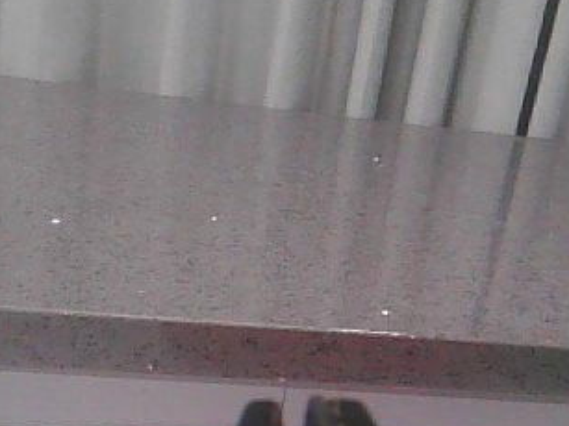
Depth estimate for pixel column 521, row 349, please. Answer in mm. Roughly is fine.

Roughly 593 millimetres.

Depth estimate for pixel column 241, row 423, please. Answer in mm. Roughly is fine.

Roughly 116 millimetres.

Depth estimate for pixel column 193, row 367, please. Answer in mm. Roughly is fine.

Roughly 573 millimetres.

Depth estimate for pixel column 538, row 115, please. Answer in mm. Roughly is fine.

Roughly 1262 millimetres.

Depth estimate for pixel column 119, row 93, please. Answer in mm. Roughly is fine.

Roughly 1163 millimetres.

